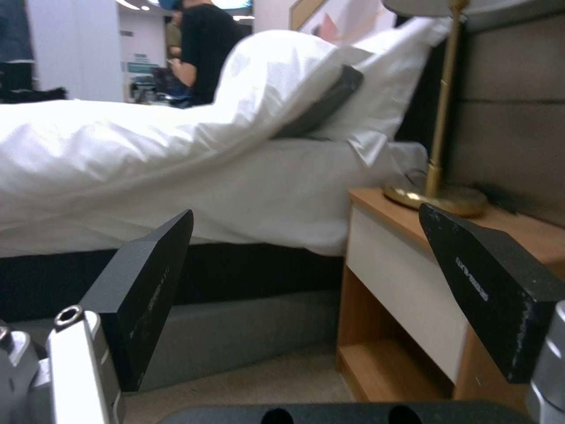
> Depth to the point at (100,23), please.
The point at (100,23) sits 239.7 cm from the camera.
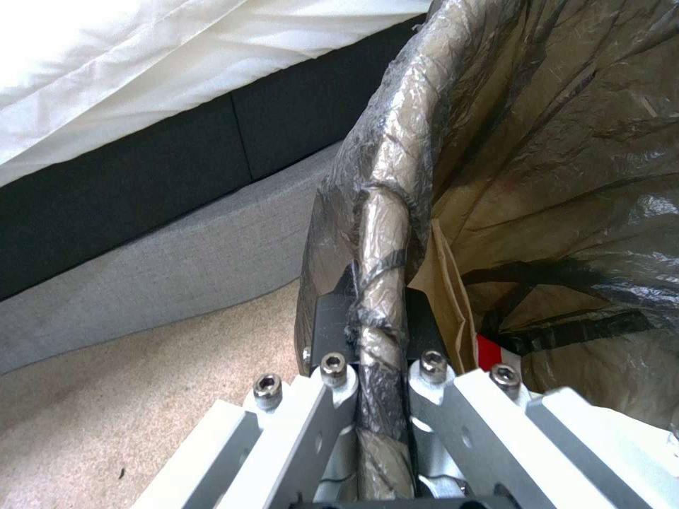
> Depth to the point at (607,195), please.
The point at (607,195) sits 19.9 cm from the camera.
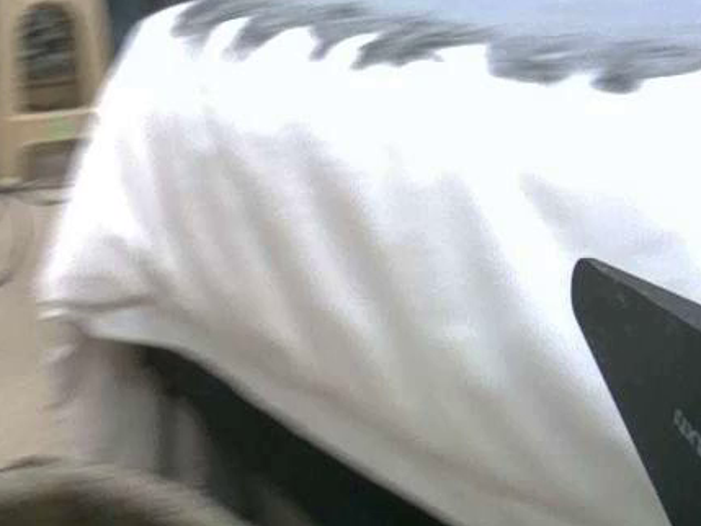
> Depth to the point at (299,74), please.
The point at (299,74) sits 62.0 cm from the camera.
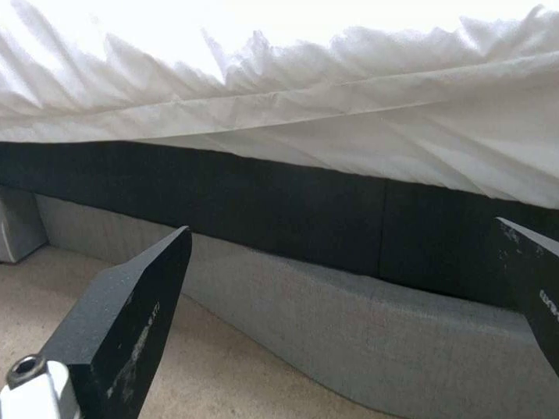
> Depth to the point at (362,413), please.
The point at (362,413) sits 64.6 cm from the camera.
